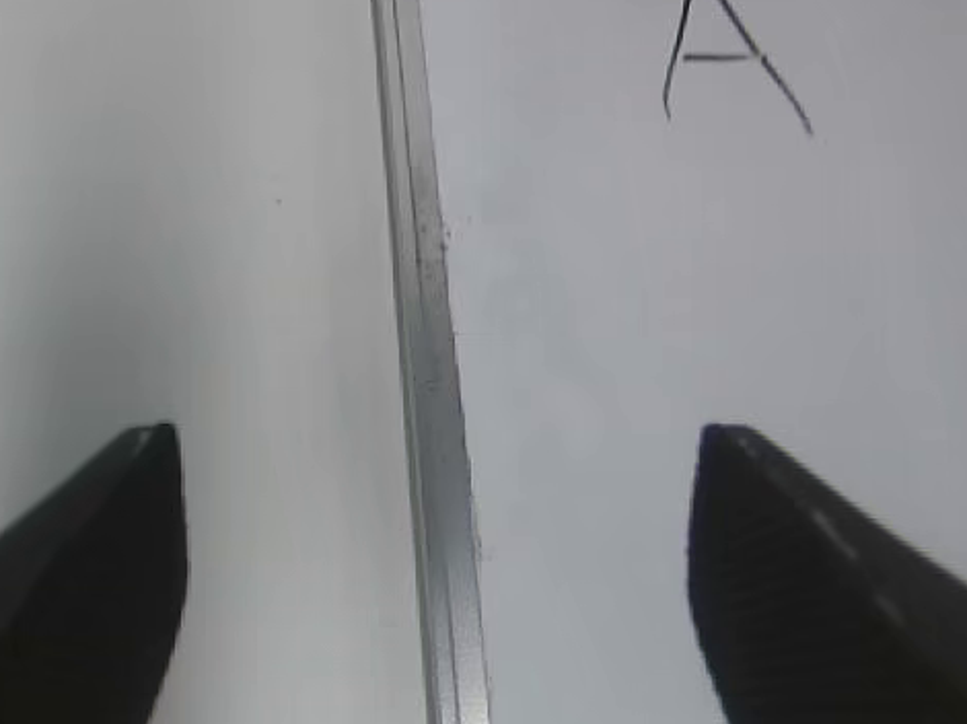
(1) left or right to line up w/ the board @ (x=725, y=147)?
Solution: right
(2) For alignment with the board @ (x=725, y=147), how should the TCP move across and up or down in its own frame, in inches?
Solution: 4.8 to the right, 1.5 down
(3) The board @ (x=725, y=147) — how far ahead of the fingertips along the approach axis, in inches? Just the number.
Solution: 11.1
